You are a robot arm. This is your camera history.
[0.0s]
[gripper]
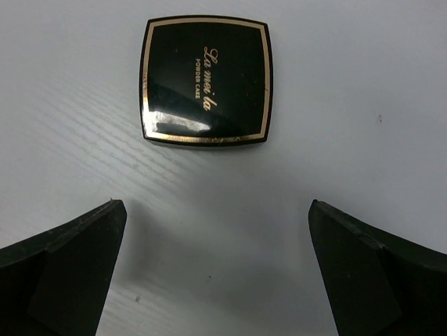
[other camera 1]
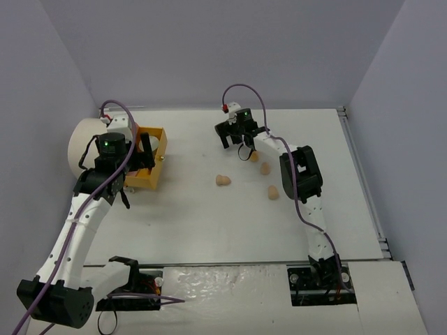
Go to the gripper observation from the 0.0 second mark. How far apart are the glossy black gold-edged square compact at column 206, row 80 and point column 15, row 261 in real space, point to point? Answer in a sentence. I get 11 centimeters.
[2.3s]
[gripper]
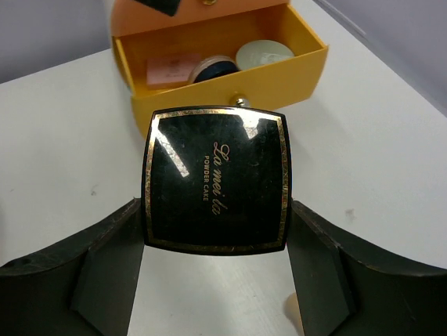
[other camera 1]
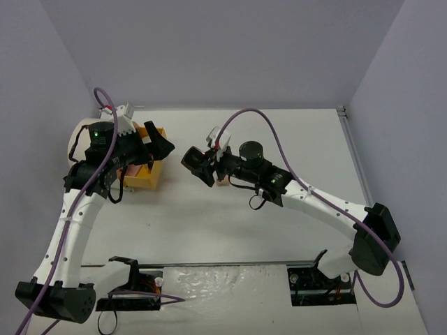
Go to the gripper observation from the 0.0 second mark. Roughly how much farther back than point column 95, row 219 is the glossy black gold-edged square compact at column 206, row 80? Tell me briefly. Roughly 3 centimeters farther from the camera.
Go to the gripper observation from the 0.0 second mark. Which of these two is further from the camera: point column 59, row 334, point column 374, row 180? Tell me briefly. Farther: point column 374, row 180
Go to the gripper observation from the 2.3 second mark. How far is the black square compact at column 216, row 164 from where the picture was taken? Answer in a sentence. The depth is 13 centimeters.
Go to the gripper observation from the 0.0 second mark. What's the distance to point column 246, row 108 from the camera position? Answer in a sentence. The camera is 15 centimeters from point column 246, row 108.
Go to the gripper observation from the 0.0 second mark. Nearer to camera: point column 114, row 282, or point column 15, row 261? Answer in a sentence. Point column 15, row 261 sits closer.
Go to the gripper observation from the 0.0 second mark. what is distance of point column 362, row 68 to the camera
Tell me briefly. Depth: 17 centimeters.
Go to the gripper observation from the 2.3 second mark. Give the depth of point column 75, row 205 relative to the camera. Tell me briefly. 42 centimeters from the camera.
